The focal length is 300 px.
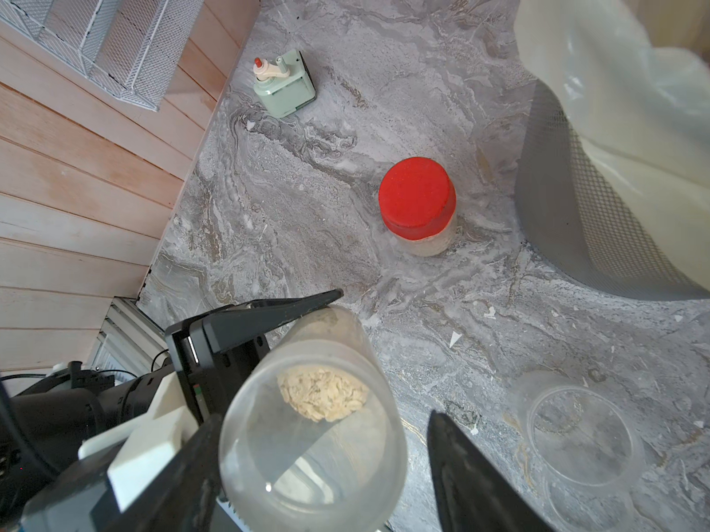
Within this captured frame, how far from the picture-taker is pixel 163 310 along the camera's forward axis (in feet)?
1.77

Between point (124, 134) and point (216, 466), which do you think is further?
point (124, 134)

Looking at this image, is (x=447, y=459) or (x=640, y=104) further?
(x=640, y=104)

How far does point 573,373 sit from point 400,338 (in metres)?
0.18

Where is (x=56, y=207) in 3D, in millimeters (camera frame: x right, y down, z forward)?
(-513, -94, 466)

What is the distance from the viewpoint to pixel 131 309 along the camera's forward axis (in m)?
0.57

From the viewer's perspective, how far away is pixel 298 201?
0.47 metres

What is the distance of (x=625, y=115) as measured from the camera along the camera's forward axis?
112 millimetres

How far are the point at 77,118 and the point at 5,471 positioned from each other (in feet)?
1.78

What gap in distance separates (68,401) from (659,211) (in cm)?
30.2

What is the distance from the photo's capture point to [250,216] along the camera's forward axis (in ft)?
1.66

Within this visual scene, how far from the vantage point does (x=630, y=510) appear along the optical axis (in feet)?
0.99

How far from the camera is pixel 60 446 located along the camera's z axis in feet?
0.47

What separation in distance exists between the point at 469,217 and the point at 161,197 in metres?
0.61

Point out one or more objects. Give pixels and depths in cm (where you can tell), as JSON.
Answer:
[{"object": "red screw lid", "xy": [417, 198], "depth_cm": 27.8}, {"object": "held clear plastic cylindrical jar", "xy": [313, 460]}]

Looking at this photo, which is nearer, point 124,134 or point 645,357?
point 645,357

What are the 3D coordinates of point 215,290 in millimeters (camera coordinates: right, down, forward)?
(-245, 40, 503)

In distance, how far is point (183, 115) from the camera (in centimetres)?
59.2
